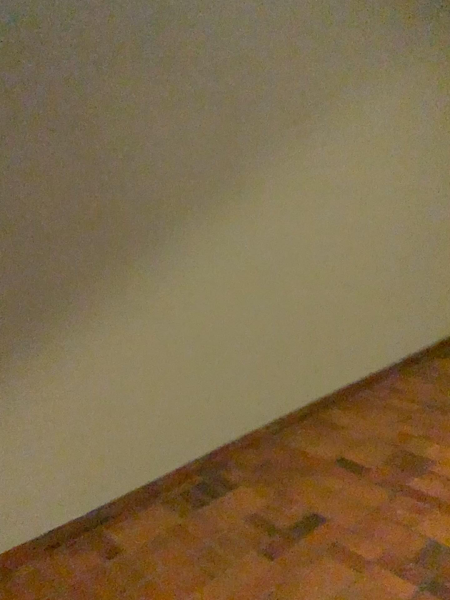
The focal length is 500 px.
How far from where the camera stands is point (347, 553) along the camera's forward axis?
2182 millimetres

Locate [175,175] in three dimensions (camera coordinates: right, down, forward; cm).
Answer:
(-25, -61, 257)

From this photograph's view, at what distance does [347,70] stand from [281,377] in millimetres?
2136

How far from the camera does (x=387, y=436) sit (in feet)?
10.3

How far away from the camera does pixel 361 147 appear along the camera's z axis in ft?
11.6

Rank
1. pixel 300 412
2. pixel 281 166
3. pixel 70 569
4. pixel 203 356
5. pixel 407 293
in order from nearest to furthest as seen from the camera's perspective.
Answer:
1. pixel 70 569
2. pixel 203 356
3. pixel 281 166
4. pixel 300 412
5. pixel 407 293

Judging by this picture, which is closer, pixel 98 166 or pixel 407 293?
pixel 98 166

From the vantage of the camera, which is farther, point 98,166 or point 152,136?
point 152,136

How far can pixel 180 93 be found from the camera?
2545 millimetres

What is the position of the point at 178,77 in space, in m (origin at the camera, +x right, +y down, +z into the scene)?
(-0.23, -1.10, 2.53)

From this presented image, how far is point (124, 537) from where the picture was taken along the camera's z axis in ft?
7.72

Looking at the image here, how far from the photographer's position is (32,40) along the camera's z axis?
2.01m

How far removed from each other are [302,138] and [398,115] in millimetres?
938

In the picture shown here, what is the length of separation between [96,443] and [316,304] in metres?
1.76

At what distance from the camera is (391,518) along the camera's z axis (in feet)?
7.82

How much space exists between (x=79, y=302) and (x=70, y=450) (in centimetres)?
70

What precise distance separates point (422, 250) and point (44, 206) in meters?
2.92

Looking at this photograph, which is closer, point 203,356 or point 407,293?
point 203,356

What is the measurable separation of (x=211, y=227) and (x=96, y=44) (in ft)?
3.43

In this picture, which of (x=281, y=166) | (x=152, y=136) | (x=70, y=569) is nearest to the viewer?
(x=70, y=569)

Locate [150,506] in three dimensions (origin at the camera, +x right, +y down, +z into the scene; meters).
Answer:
(-0.38, 1.10, 2.56)

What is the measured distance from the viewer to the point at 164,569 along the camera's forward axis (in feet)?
7.03

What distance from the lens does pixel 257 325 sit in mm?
3104
